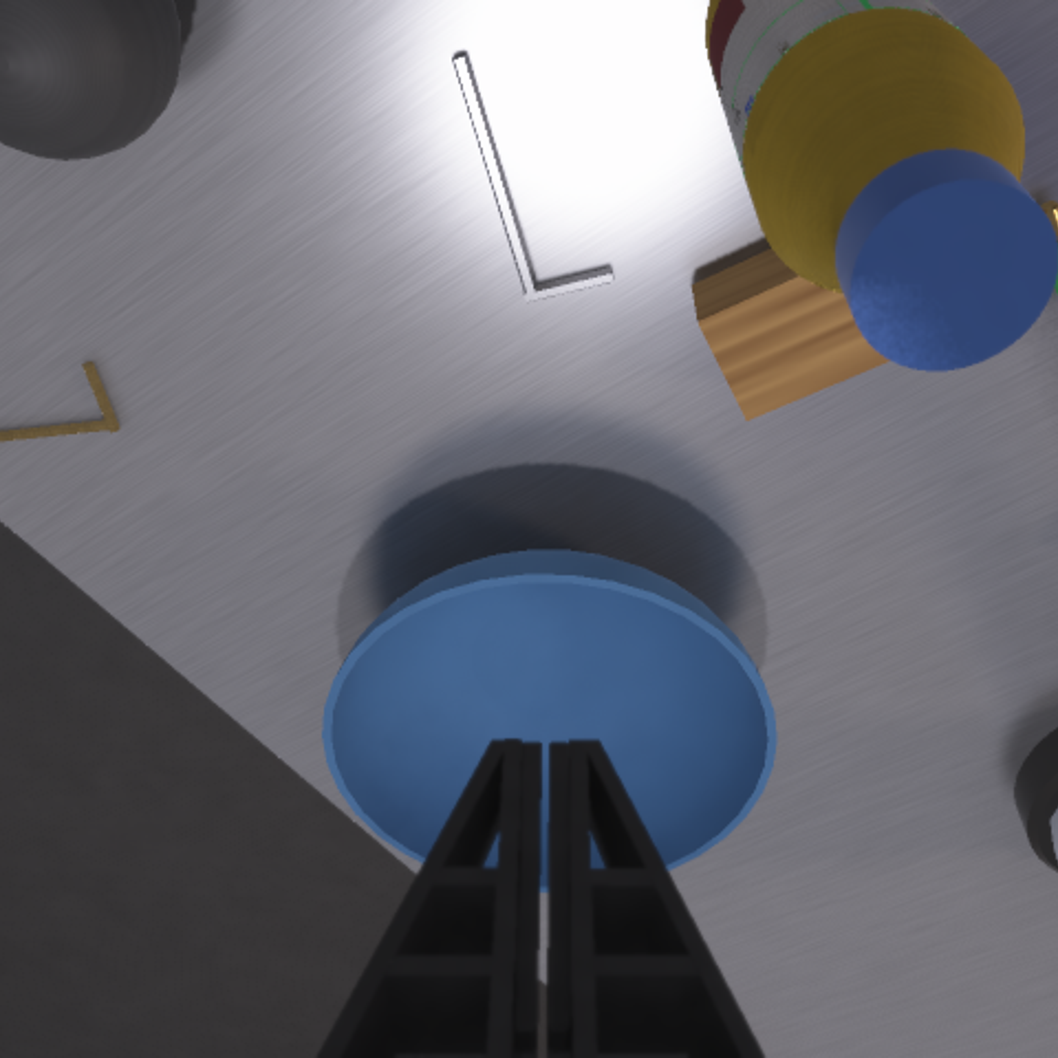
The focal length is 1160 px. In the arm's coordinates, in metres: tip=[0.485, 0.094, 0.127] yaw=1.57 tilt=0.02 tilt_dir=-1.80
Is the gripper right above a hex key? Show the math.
Hex key: pixel (505, 197)
Where the gripper would land: (570, 152)
Offset right in the image ≈ -0.018 m
Offset up in the image ≈ -0.012 m
Image right, in the arm's axes = (cos(yaw), sin(yaw)) = (cos(1.57), sin(1.57)) = (0.001, 1.000)
Image up, in the arm's axes = (-sin(yaw), cos(yaw)) = (-1.000, 0.001)
Move = offset right * image right + offset up * image up = -0.018 * (0.001, 1.000) + (-0.012) * (-1.000, 0.001) = (0.012, -0.018) m
New position = tip + move = (0.485, 0.094) + (0.012, -0.018) = (0.497, 0.076) m
Distance to move = sqrt(0.012^2 + (-0.018)^2) = 0.022 m
Lined up (within 0.02 m)? 0.022 >= 0.02, so no
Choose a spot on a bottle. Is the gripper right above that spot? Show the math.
Bottle: pixel (887, 170)
Where the gripper would land: (570, 152)
Offset right in the image ≈ 0.048 m
Offset up in the image ≈ 0.045 m
Image right, in the arm's axes = (cos(yaw), sin(yaw)) = (cos(1.57), sin(1.57)) = (0.001, 1.000)
Image up, in the arm's axes = (-sin(yaw), cos(yaw)) = (-1.000, 0.001)
Move = offset right * image right + offset up * image up = 0.048 * (0.001, 1.000) + 0.045 * (-1.000, 0.001) = (-0.045, 0.048) m
New position = tip + move = (0.485, 0.094) + (-0.045, 0.048) = (0.440, 0.142) m
Distance to move = sqrt((-0.045)^2 + 0.048^2) = 0.066 m
Lined up (within 0.02 m)? 0.066 >= 0.02, so no
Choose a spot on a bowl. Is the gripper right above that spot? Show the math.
Bowl: pixel (552, 691)
Where the gripper would land: (570, 152)
Offset right in the image ≈ -0.003 m
Offset up in the image ≈ -0.196 m
Image right, in the arm's axes = (cos(yaw), sin(yaw)) = (cos(1.57), sin(1.57)) = (0.001, 1.000)
Image up, in the arm's axes = (-sin(yaw), cos(yaw)) = (-1.000, 0.001)
Move = offset right * image right + offset up * image up = -0.003 * (0.001, 1.000) + (-0.196) * (-1.000, 0.001) = (0.196, -0.003) m
New position = tip + move = (0.485, 0.094) + (0.196, -0.003) = (0.681, 0.091) m
Distance to move = sqrt(0.196^2 + (-0.003)^2) = 0.196 m
Lined up (within 0.02 m)? 0.196 >= 0.02, so no
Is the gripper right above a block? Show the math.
Block: pixel (779, 333)
Where the gripper would land: (570, 152)
Offset right in the image ≈ 0.058 m
Offset up in the image ≈ -0.041 m
Image right, in the arm's axes = (cos(yaw), sin(yaw)) = (cos(1.57), sin(1.57)) = (0.001, 1.000)
Image up, in the arm's axes = (-sin(yaw), cos(yaw)) = (-1.000, 0.001)
Move = offset right * image right + offset up * image up = 0.058 * (0.001, 1.000) + (-0.041) * (-1.000, 0.001) = (0.041, 0.058) m
New position = tip + move = (0.485, 0.094) + (0.041, 0.058) = (0.526, 0.152) m
Distance to move = sqrt(0.041^2 + 0.058^2) = 0.071 m
Lined up (within 0.02 m)? 0.071 >= 0.02, so no
